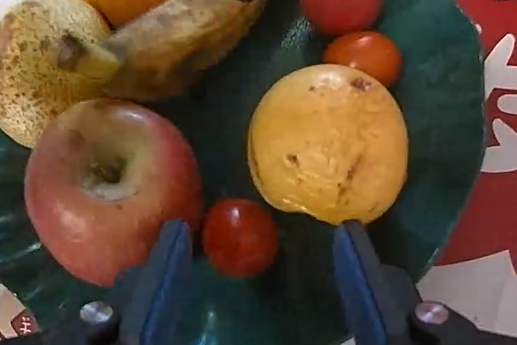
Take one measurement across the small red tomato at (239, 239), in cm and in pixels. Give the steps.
True span ~ 2.8 cm
Opposite edges: (239, 198), (239, 277)
Apparent span = 277 - 198 = 79 px
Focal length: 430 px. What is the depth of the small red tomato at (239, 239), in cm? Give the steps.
Depth = focal length * true span / apparent span = 430 * 2.8 / 79 = 15.2 cm
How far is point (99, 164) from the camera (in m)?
0.127
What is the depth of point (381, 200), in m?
0.125
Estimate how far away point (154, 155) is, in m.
0.132
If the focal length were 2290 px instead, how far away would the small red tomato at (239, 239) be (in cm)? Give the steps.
Depth = focal length * true span / apparent span = 2290 * 2.8 / 79 = 81.2 cm
